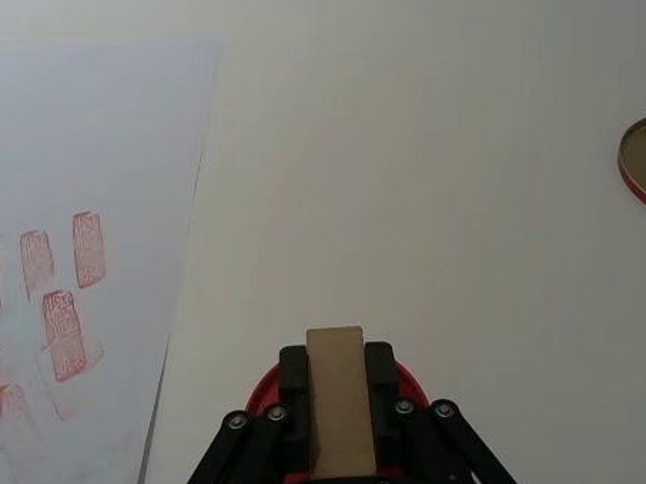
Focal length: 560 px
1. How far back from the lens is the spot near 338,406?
6.4 in.
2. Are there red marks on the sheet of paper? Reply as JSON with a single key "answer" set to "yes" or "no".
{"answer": "yes"}
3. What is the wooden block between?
The black gripper fingers
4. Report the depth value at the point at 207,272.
9.5 in.
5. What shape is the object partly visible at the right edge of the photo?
The part of it that can be seen is rounded, like a circle.
